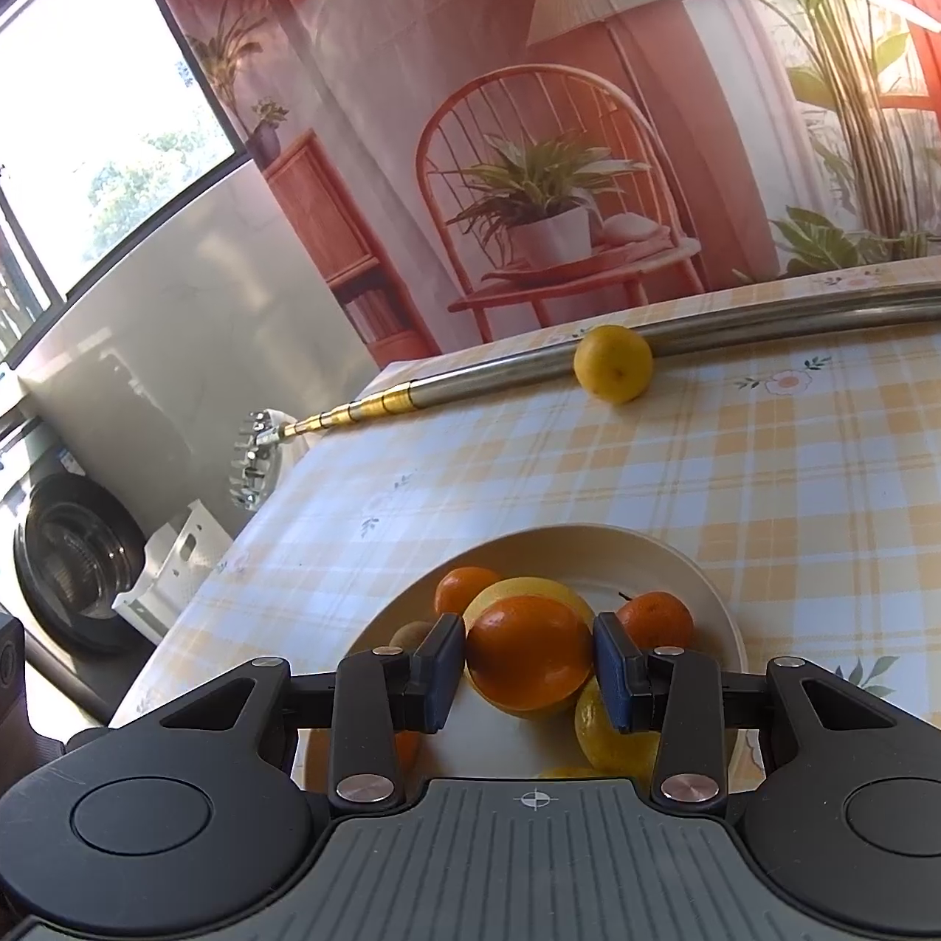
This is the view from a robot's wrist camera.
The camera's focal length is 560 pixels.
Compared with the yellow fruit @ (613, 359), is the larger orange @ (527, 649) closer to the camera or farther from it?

Closer.

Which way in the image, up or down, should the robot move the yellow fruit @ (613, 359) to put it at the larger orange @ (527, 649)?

Down.

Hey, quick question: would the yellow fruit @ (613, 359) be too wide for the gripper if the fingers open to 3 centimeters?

Yes.

